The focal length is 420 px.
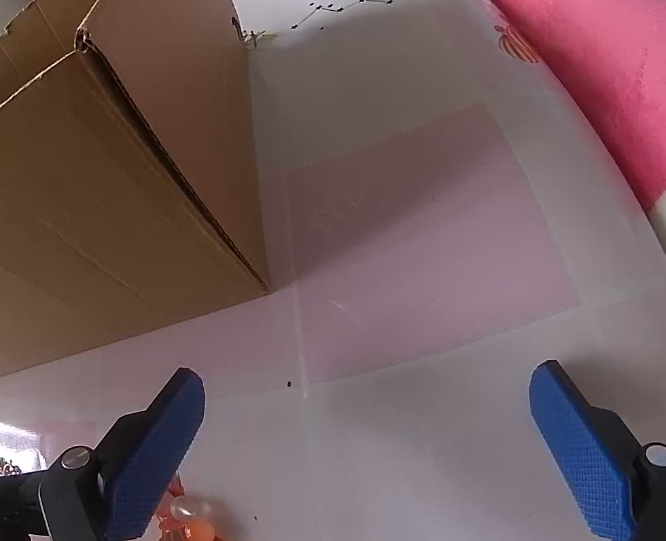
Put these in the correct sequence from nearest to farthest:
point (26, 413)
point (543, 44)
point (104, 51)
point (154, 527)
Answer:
1. point (104, 51)
2. point (154, 527)
3. point (26, 413)
4. point (543, 44)

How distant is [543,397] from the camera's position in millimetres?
99

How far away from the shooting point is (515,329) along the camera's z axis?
0.409ft

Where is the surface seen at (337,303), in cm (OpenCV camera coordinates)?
(0.2, 1.2, 14.9)

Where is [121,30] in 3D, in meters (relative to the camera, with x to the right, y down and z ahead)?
(-0.051, -0.055, 0.078)

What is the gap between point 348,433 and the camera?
0.413 ft

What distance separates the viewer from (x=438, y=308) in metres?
0.14

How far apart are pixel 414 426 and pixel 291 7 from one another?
29.6 centimetres

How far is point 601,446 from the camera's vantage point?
0.224 ft

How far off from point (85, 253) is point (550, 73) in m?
0.22

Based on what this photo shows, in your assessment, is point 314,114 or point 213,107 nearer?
point 213,107

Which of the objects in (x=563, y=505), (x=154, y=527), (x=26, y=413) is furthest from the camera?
(x=26, y=413)

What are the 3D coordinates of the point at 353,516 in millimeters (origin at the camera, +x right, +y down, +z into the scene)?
(5, 76, 113)

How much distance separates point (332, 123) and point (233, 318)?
10.3 cm

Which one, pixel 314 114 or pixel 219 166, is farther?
pixel 314 114

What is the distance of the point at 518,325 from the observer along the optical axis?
125 mm

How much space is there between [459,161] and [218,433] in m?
0.14

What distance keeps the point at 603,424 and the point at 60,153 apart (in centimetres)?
13.8

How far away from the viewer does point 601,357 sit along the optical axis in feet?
0.36

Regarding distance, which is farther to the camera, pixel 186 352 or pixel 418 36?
pixel 418 36

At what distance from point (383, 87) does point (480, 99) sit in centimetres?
4.9

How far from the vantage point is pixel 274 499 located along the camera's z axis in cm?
12.2

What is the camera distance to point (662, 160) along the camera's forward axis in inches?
5.27
